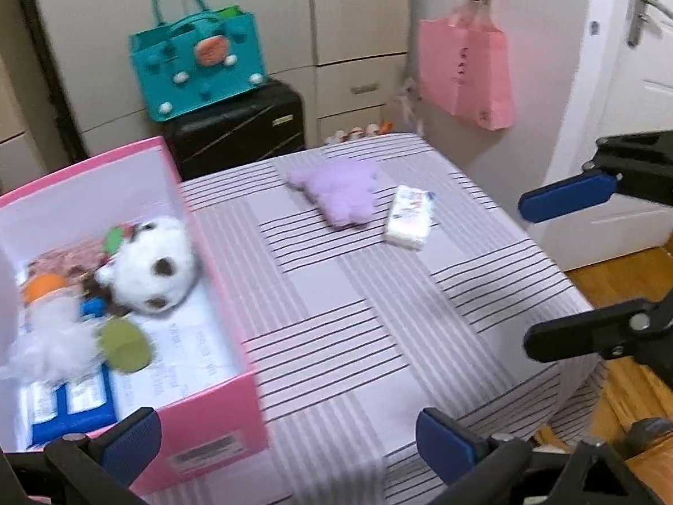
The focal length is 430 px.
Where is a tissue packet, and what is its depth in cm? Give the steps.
Pixel: (410, 216)
Edges: (388, 211), (433, 224)
Apparent span = sqrt((433 - 388)^2 + (224 - 211)^2) = 47 px
True span ≈ 4.8 cm
Distance = focal length * true span / apparent span = 430 * 4.8 / 47 = 43.9 cm
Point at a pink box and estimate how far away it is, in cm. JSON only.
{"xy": [217, 411], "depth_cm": 21.6}
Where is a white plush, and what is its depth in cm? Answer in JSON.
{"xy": [151, 272], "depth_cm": 32.3}
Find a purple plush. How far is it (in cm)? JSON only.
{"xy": [336, 192], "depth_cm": 42.1}
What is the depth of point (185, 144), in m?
0.913
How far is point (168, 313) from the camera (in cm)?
37.2
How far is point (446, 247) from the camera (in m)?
0.408
